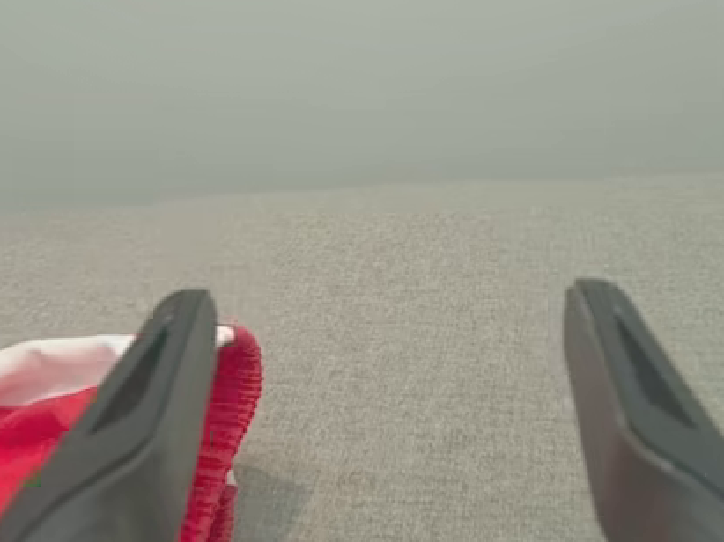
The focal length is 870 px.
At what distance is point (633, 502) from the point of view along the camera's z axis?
0.276 ft

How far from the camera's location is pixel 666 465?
0.080 m

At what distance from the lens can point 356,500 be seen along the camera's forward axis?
0.876ft

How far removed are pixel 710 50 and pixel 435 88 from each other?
0.711 feet

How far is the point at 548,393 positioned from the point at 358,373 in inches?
2.66

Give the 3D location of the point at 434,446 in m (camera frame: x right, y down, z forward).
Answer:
(0.023, 0.054, 0.280)

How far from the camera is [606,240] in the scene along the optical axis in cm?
37.7

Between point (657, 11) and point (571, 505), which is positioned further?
point (657, 11)

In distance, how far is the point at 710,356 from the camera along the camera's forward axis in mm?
294

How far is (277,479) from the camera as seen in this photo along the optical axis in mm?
281

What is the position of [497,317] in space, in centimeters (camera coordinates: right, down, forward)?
(5.2, 1.7, 33.4)

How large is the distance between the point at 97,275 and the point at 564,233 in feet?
0.741

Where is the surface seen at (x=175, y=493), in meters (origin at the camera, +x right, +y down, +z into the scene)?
(-0.019, 0.022, 0.091)

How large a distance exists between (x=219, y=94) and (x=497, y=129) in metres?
0.245

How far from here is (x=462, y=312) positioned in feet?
1.117

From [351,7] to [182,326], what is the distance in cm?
62.7

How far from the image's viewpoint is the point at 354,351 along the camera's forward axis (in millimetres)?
331

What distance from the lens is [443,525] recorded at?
0.832 ft

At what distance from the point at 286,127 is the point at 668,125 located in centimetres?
32.2
